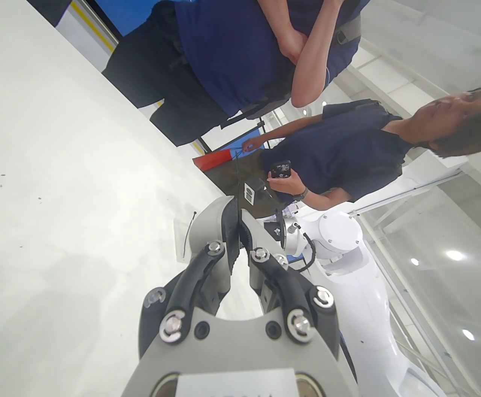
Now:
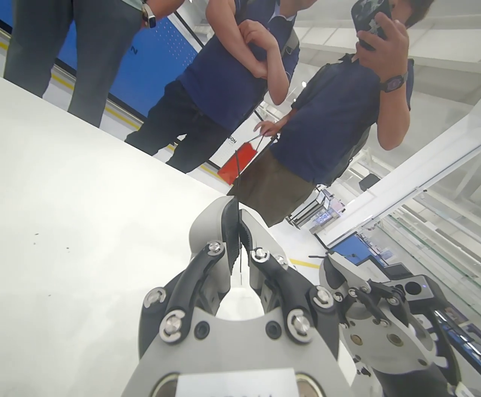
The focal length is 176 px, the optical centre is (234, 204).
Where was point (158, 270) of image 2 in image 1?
[129, 238]
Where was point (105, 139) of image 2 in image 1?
[90, 77]
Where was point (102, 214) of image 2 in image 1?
[80, 169]
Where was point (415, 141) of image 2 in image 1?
hidden
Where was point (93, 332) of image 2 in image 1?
[65, 288]
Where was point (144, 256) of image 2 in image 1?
[117, 222]
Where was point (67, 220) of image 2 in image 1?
[44, 169]
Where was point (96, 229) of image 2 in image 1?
[73, 184]
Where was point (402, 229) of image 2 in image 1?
hidden
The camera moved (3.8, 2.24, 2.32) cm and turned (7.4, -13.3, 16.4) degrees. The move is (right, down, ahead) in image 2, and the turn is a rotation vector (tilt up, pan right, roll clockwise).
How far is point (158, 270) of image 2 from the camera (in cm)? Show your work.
In image 1: (129, 238)
Lens distortion: small
Corrected for the turn = (129, 238) rotated by (-7.4, 13.3, -16.4) degrees = (191, 279)
Shift in x = 191 - 158 = 33 px
Pixels from centre = 191 - 234 = -43 px
Depth = (focal length * move right - pixels from centre * move ahead) / shift = (176 * 3.8 - (-43) * 2.32) / 33 = (668.8 - (-99.76)) / 33 = 768.56 / 33 = 23.3 cm
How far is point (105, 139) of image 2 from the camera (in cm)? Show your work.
In image 1: (90, 77)
Lens distortion: too large to triangulate
Estimated depth ~ 34.3 cm
